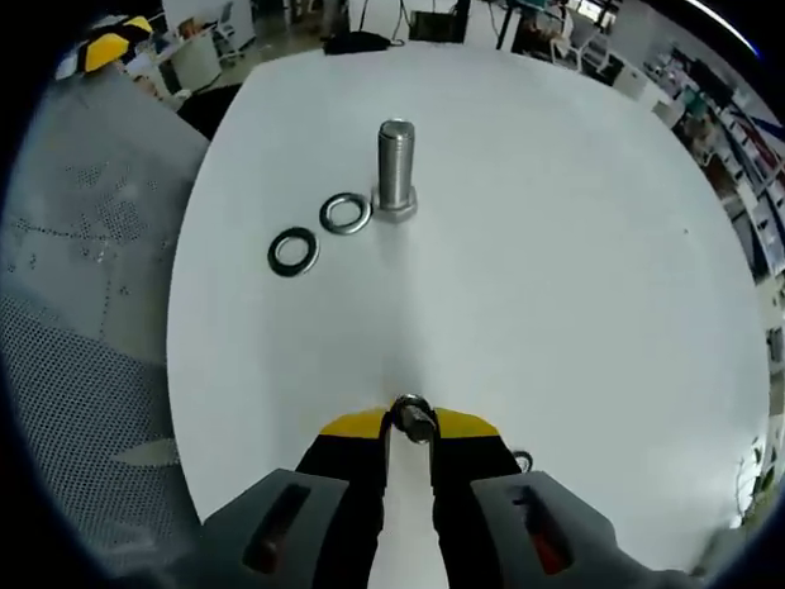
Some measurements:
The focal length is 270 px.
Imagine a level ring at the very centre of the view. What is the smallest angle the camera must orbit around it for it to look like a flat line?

70 degrees

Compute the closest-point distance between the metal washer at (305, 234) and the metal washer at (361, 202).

1cm

